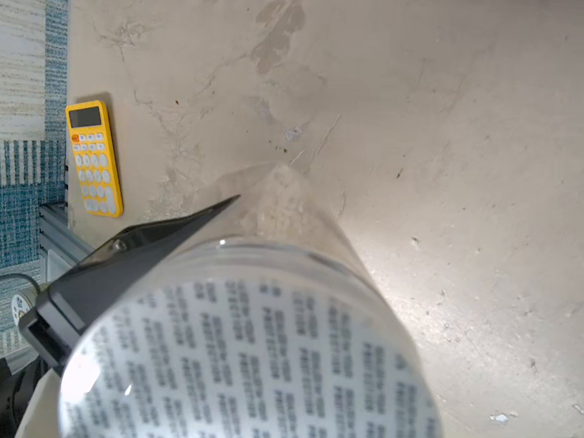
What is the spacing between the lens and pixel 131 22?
0.407 meters

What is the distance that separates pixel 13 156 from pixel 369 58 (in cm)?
54.6

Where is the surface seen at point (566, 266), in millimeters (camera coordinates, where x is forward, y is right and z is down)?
(256, 171, 30)

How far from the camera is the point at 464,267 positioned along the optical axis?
0.283 meters

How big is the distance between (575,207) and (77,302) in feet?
0.940

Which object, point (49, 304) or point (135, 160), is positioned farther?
point (135, 160)

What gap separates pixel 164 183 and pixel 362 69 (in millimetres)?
247

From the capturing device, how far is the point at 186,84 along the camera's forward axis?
382 mm

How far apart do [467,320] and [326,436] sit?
251 mm

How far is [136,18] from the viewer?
1.322ft

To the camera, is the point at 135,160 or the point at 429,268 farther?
the point at 135,160

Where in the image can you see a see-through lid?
[248,413]

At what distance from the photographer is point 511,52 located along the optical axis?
25.5cm

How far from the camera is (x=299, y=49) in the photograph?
1.042 ft

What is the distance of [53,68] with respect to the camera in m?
0.532

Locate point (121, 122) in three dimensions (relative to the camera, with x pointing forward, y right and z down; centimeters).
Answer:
(44.0, -21.7, -11.3)

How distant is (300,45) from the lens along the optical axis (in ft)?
1.041

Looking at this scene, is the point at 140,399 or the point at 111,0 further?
the point at 111,0
